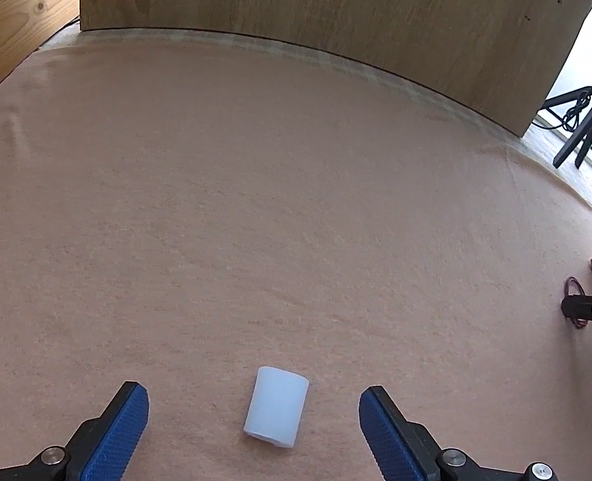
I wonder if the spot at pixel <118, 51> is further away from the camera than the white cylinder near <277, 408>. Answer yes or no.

yes

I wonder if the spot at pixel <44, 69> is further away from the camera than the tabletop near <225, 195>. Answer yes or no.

yes

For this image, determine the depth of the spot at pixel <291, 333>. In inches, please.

5.8 in

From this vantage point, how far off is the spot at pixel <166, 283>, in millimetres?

144 mm

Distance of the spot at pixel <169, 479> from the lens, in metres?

0.101 m

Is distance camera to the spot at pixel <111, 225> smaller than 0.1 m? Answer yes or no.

no

